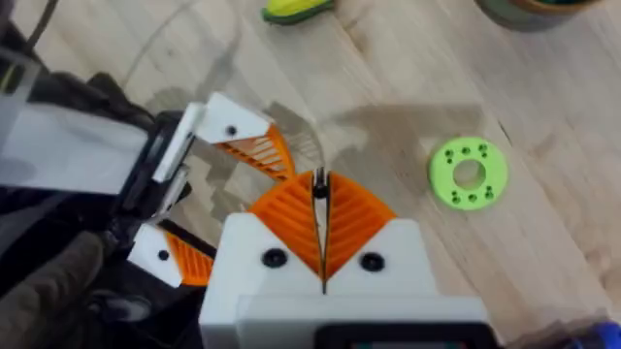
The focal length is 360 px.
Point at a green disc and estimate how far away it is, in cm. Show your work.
Pixel: (471, 195)
Opposite edges: (429, 174), (506, 174)
Size in the image = 506 - 429 = 77 px
Physical size ≈ 8.9 cm
Depth = focal length · physical size / size in the image = 360 · 8.9 / 77 = 41.6 cm
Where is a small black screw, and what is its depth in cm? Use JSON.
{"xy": [278, 256], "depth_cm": 12.8}
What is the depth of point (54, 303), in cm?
108.8
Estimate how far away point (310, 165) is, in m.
0.465
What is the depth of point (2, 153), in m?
0.213
